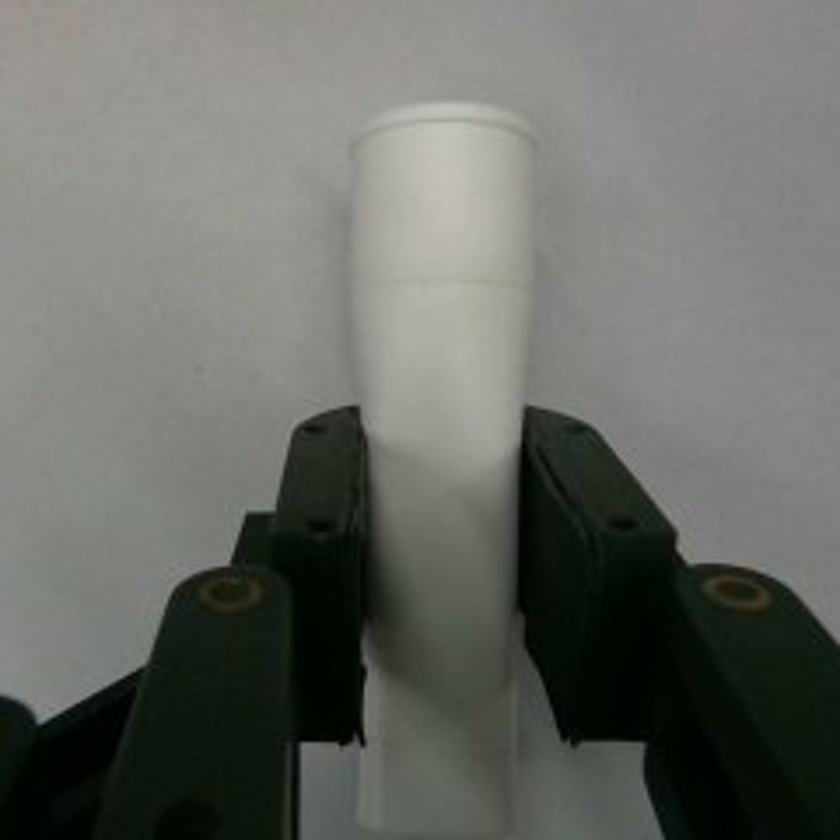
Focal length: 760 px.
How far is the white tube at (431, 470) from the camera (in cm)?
9.0
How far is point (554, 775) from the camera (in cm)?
10.0
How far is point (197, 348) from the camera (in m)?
0.12
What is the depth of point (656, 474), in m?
0.11
